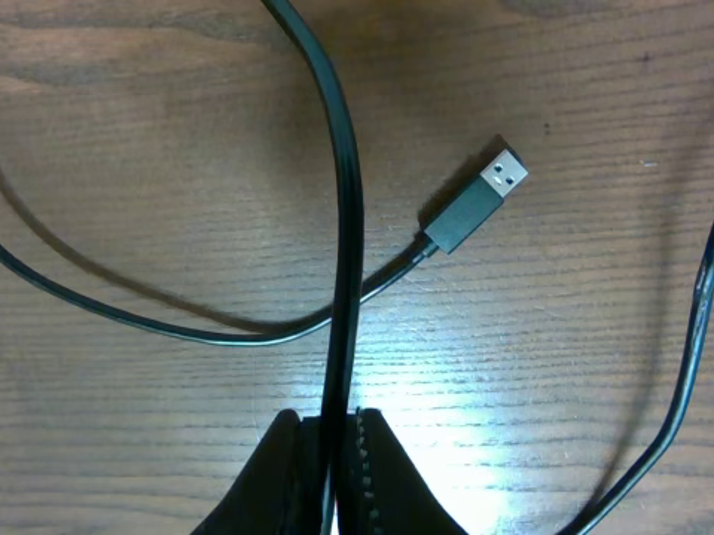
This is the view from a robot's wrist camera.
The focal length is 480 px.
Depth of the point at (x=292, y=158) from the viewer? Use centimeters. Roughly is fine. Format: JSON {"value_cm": 18}
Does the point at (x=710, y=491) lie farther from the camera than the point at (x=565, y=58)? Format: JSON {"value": true}
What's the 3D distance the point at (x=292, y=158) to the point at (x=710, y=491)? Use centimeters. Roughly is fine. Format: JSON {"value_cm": 21}
